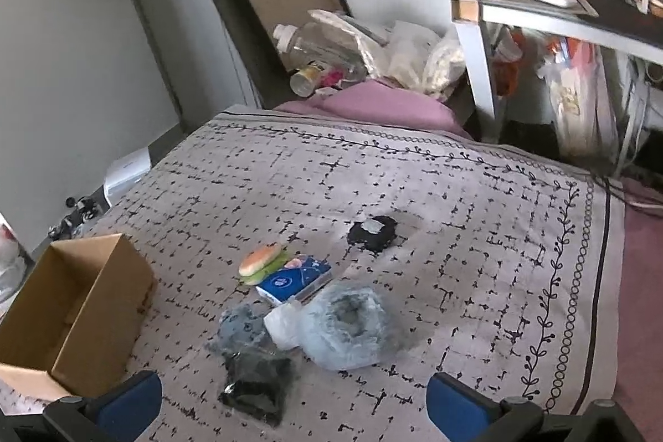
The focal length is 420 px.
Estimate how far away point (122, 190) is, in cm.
139.3
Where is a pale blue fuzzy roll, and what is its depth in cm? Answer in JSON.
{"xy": [344, 325], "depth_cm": 33.6}
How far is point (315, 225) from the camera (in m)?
0.527
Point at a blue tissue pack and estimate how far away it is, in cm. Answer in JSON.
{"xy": [296, 284], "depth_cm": 43.4}
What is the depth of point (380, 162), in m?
0.577
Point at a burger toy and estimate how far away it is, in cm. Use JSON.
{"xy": [262, 261], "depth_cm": 45.6}
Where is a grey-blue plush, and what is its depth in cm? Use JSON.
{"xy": [243, 325], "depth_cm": 41.1}
